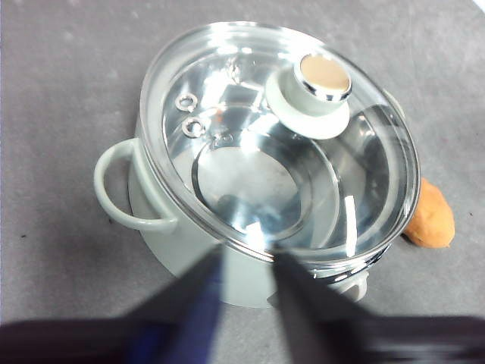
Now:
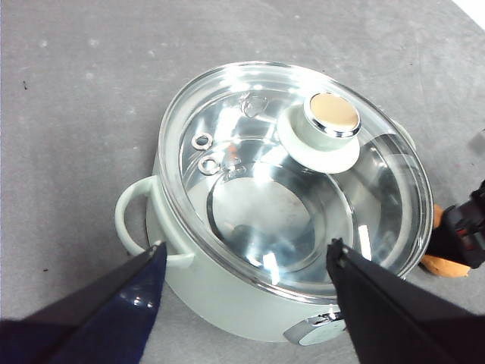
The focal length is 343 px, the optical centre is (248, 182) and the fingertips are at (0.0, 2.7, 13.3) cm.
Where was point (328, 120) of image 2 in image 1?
[318, 83]
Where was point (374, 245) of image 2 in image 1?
[359, 214]
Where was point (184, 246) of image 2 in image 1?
[167, 210]
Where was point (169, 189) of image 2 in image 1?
[151, 152]
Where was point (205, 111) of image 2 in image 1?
[190, 72]
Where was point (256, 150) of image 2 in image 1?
[243, 118]
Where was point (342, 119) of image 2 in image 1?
[333, 82]
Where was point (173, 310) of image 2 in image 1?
[157, 277]
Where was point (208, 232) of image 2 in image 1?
[193, 198]
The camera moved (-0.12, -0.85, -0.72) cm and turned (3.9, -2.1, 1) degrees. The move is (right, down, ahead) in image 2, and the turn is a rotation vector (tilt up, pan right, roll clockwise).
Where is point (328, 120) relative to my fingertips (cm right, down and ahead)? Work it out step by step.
Match in image 1: (318, 83)
Lens distortion: small
With the camera's turn undone = (318, 83) rotated by (-3.9, 2.1, -1) degrees = (328, 106)
Parallax in y = 106 - 120 = -14 px
Pixels from centre = 106 - 182 = -76 px
Depth = (focal length * move down - pixels from centre * move ahead) / parallax = (343 * (-0.85) - (-76) * (-0.72)) / (-14) = (-291.55 - 54.72) / (-14) = -346.27 / (-14) = 24.7 cm
Right of the camera = (x - centre x) * depth / focal length = (328 - 248) * 24.7 / 343 = 5.8 cm
Down from the camera = (y - centre y) * depth / focal length = (120 - 182) * 24.7 / 343 = -4.5 cm
Offset = (right, down, depth) - fingertips = (5.8, -4.5, 24.7) - (0.0, 2.7, 13.3) = (5.8, -7.2, 11.4) cm
Between the fingers? no
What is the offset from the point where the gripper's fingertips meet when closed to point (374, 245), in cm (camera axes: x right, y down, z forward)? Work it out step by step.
Match in image 1: (359, 214)
Lens distortion: small
With the camera's turn undone = (359, 214) rotated by (-3.9, 2.1, -1) degrees = (375, 236)
Parallax in y = 236 - 245 = -9 px, too small to triangulate
Estimated depth: about 32.5 cm
Right of the camera = (x - centre x) * depth / focal length = (374 - 248) * 32.5 / 343 = 11.9 cm
Down from the camera = (y - centre y) * depth / focal length = (245 - 182) * 32.5 / 343 = 6.0 cm
Offset = (right, down, depth) - fingertips = (11.9, 6.0, 32.5) - (0.0, 2.7, 13.3) = (11.9, 3.3, 19.2) cm
Between the fingers? no
